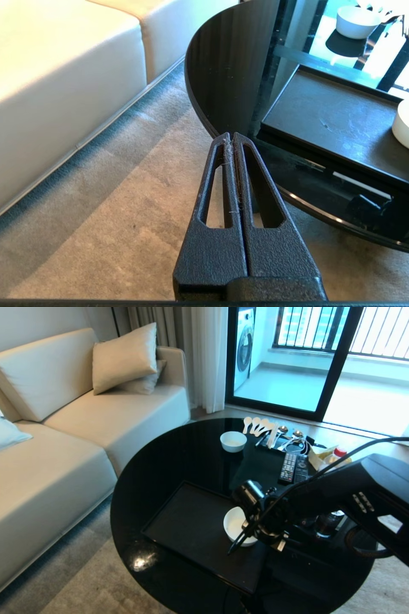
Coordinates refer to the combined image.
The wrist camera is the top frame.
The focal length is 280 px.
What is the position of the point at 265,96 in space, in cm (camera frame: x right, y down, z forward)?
(13.0, -12.0, 59.1)

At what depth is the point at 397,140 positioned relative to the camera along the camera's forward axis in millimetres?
509

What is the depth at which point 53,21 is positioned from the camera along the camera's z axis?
0.82 m

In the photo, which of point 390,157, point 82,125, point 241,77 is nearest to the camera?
point 390,157

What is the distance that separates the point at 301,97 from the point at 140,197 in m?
0.61

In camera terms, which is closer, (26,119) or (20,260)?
(26,119)

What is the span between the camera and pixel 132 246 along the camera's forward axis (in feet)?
2.67

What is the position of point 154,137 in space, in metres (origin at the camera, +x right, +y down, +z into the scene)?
(-0.202, -0.062, 1.137)

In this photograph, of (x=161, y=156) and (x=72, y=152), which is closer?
(x=72, y=152)

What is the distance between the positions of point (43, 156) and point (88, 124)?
0.564 ft

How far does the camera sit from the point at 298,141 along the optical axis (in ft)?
1.60

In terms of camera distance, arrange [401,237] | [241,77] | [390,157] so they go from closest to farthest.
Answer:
[401,237] < [390,157] < [241,77]

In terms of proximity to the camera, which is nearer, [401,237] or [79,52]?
[401,237]

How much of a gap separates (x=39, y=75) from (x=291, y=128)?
0.59 metres

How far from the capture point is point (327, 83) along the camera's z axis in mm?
623

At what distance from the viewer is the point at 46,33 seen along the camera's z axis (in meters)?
0.78

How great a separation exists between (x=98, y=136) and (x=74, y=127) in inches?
11.46

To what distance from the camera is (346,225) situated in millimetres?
389

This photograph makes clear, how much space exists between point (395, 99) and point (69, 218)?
93.5 cm

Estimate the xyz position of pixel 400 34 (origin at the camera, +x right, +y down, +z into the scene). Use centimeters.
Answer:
(59.8, -36.4, 83.9)

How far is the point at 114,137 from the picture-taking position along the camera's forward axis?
113.5 cm

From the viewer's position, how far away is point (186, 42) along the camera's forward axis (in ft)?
4.00

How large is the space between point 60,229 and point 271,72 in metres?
0.76
